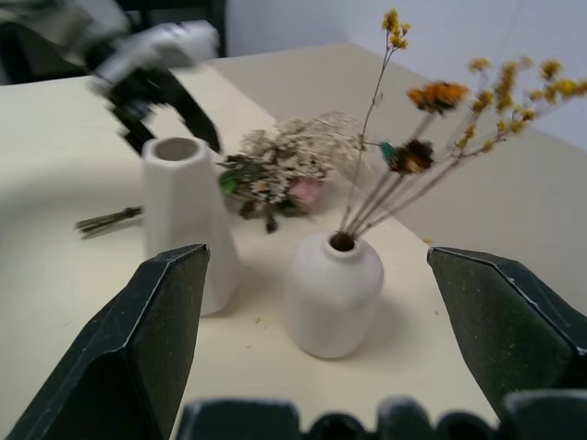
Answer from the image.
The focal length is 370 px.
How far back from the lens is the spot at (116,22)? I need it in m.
Looks like 0.303 metres.

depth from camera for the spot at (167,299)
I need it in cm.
The spot at (167,299) sits about 7.1 centimetres away.

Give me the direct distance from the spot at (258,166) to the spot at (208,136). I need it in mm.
approx 63 millimetres

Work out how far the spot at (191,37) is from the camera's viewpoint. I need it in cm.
Roughly 28.8 centimetres.

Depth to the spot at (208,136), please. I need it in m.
0.365 metres or so.

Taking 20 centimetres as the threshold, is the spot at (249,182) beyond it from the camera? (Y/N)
Y

